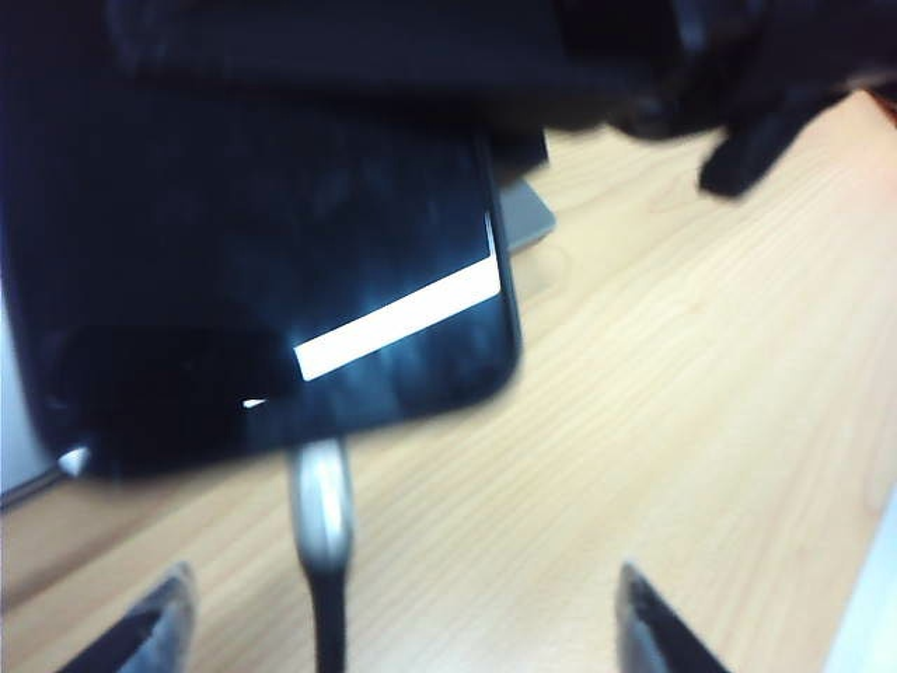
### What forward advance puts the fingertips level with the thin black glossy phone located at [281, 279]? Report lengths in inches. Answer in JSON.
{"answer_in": 1.0}

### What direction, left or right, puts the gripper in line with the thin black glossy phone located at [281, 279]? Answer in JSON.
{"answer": "left"}

